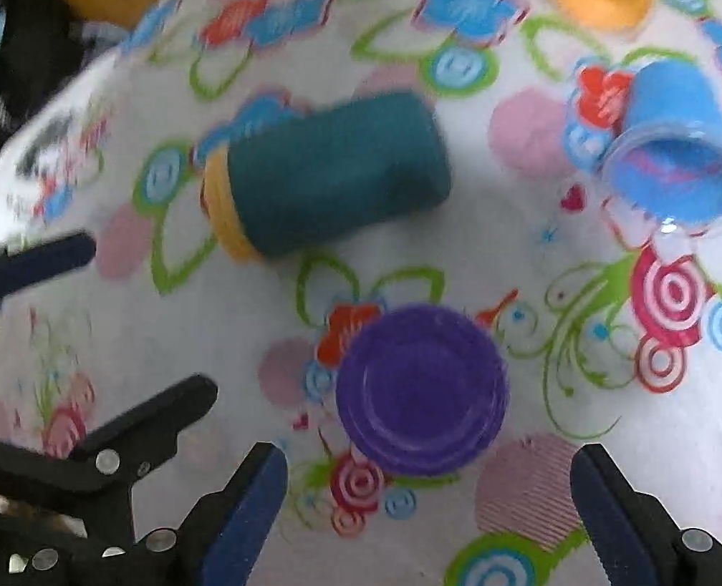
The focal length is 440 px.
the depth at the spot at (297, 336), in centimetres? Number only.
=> 22.7
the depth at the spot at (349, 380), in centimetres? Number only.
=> 13.5
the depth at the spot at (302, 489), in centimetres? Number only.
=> 20.7
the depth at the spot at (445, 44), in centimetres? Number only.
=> 25.6
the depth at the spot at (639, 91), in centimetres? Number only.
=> 17.8
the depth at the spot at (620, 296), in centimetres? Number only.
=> 19.4
